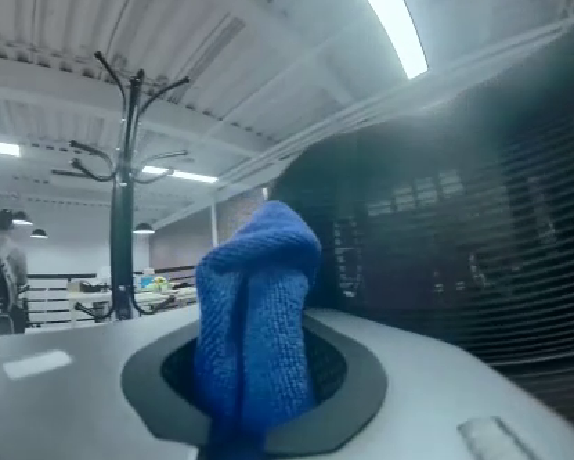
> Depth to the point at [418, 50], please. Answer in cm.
111 centimetres
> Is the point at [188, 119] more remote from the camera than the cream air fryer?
not visible
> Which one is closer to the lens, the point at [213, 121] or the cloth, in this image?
the cloth
